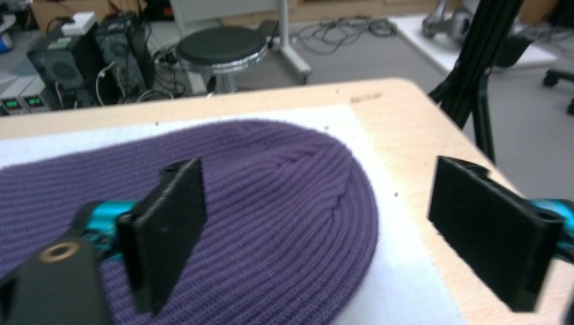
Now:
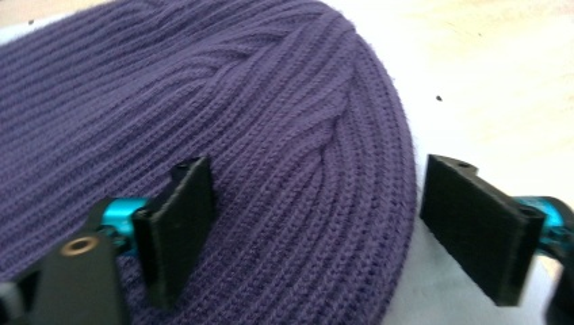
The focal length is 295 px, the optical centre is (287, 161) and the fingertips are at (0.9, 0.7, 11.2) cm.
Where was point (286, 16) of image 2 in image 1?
[316, 143]
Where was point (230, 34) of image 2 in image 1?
[286, 148]
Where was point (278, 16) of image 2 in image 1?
[312, 143]
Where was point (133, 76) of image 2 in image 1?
[231, 162]
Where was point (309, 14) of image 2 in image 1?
[328, 143]
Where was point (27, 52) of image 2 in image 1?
[171, 142]
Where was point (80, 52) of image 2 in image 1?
[201, 146]
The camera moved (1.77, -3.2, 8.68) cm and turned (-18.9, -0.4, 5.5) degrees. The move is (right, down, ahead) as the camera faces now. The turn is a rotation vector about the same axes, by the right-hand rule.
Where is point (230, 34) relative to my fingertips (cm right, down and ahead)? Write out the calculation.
In image 1: (286, 148)
Lens distortion: small
Corrected for the turn = (286, 148) rotated by (18.9, 0.4, -5.5) degrees = (282, 45)
Shift in x = 282 - 230 = 52 px
Pixels from centre = 282 - 287 = -5 px
Depth = (focal length * move right - pixels from centre * move ahead) / shift = (295 * 1.77 - (-5) * 8.68) / 52 = (522.15 - (-43.4)) / 52 = 565.55 / 52 = 10.9 cm
Right of the camera = (x - centre x) * depth / focal length = (230 - 287) * 10.9 / 295 = -2.1 cm
Down from the camera = (y - centre y) * depth / focal length = (34 - 161) * 10.9 / 295 = -4.7 cm
Offset = (right, down, depth) - fingertips = (-2.1, -4.7, 10.9) - (0.9, 0.7, 11.2) = (-3.0, -5.4, -0.3) cm
Between the fingers? no
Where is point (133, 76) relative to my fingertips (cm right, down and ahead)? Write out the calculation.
In image 1: (231, 162)
Lens distortion: small
Corrected for the turn = (231, 162) rotated by (18.9, 0.4, -5.5) degrees = (226, 67)
Shift in x = 226 - 133 = 93 px
Pixels from centre = 226 - 287 = -61 px
Depth = (focal length * move right - pixels from centre * move ahead) / shift = (295 * 1.77 - (-61) * 8.68) / 93 = (522.15 - (-529.48)) / 93 = 1051.63 / 93 = 11.3 cm
Right of the camera = (x - centre x) * depth / focal length = (133 - 287) * 11.3 / 295 = -5.9 cm
Down from the camera = (y - centre y) * depth / focal length = (76 - 161) * 11.3 / 295 = -3.3 cm
Offset = (right, down, depth) - fingertips = (-5.9, -3.3, 11.3) - (0.9, 0.7, 11.2) = (-6.8, -4.0, 0.1) cm
Between the fingers? no
